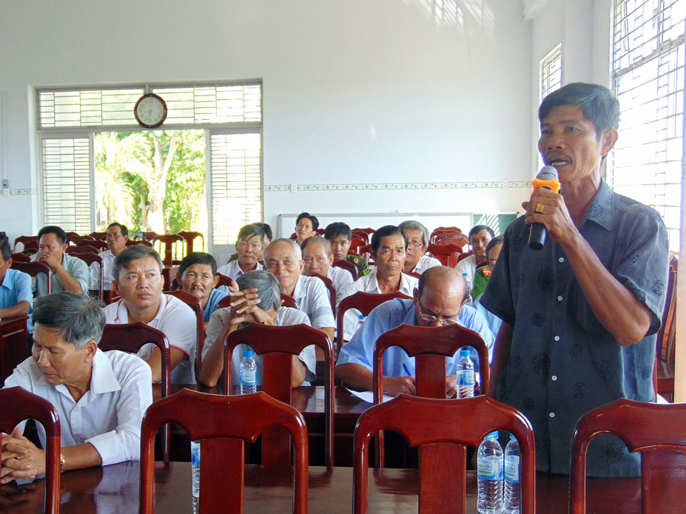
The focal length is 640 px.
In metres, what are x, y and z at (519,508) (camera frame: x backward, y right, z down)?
(-1.15, 0.32, 0.45)

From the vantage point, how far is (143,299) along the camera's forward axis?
2.80 m

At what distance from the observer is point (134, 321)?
2.85m

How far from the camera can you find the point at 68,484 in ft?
5.05

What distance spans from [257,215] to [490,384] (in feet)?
24.8

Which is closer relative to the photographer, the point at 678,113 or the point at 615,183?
the point at 678,113

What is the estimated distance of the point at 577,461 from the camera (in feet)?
3.69

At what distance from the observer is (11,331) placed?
3934 mm

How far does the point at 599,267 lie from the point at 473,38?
7.55 m

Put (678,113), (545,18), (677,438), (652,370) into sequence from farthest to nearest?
(545,18)
(678,113)
(652,370)
(677,438)

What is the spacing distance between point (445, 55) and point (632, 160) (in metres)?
3.67

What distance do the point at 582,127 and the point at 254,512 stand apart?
1061 millimetres

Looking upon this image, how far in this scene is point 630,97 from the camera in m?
5.13

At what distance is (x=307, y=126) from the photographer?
8.38 m

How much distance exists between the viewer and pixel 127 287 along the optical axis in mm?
2813

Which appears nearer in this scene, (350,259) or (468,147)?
(350,259)

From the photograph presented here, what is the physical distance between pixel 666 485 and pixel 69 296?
159 cm

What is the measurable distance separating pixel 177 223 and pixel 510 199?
28.5 feet

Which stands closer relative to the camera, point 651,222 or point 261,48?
point 651,222

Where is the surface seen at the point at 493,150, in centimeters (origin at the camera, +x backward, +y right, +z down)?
(-821, 193, -137)

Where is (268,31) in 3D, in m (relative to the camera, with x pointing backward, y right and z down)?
(-8.30, -0.96, -2.91)

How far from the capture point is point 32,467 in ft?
4.97

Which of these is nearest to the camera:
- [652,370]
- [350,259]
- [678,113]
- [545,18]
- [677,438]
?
[677,438]
